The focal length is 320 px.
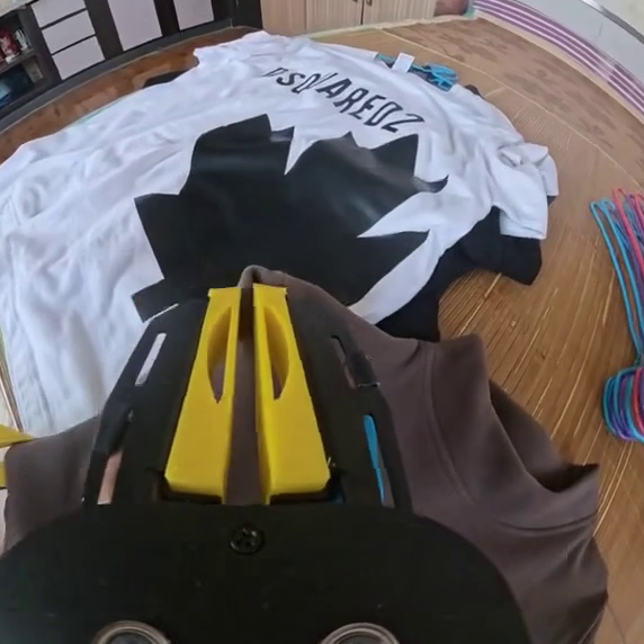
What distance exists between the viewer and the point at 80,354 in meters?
0.205

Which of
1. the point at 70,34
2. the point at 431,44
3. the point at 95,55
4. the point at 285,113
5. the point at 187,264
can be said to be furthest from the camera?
the point at 95,55

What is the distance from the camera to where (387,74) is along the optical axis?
42.5 cm

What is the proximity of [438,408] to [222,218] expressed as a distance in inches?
9.59

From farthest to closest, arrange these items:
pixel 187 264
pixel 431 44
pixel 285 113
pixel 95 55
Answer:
pixel 95 55, pixel 431 44, pixel 285 113, pixel 187 264

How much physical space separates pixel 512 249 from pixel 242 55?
549mm

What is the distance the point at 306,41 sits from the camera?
521 millimetres

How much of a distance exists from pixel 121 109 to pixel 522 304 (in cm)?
61.9

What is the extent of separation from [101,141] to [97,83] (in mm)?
2345

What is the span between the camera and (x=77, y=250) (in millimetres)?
230

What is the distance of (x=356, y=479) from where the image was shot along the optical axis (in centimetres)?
6.5

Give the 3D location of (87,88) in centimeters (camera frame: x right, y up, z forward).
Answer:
(-166.0, 176.2, 148.0)

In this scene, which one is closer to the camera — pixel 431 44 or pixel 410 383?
pixel 410 383

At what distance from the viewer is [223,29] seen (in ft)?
6.656

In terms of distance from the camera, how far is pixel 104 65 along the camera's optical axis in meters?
1.539

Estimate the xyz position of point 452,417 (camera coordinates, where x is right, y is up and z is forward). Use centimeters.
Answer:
(9.1, -6.4, 20.7)

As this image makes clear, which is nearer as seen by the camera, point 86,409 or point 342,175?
point 86,409

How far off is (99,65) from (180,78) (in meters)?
2.379

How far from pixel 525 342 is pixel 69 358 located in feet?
1.336

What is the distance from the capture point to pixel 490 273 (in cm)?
30.4

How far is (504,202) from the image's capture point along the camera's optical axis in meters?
0.290

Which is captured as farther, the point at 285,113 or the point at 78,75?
the point at 78,75

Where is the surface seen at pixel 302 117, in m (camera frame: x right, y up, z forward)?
(-0.015, 0.264, 0.359)
